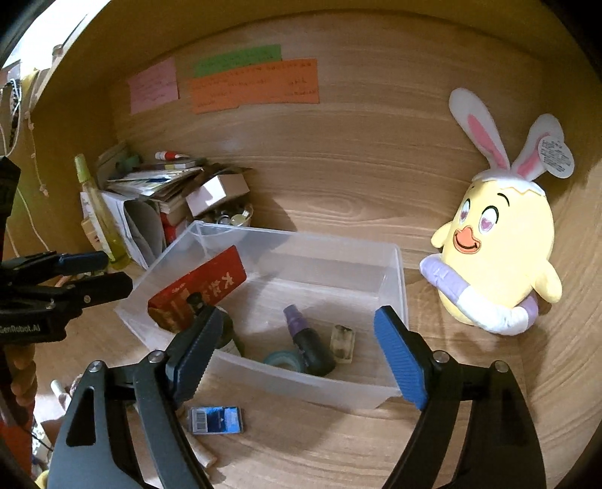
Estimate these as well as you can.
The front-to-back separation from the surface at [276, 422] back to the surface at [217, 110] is 14 cm.
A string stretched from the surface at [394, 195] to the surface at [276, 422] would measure 31 cm.
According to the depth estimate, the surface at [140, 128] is 35 cm from the camera.
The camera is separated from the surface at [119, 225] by 30 cm.
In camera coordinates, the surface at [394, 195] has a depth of 30 cm.
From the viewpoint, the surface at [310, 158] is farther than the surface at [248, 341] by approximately 7 cm.
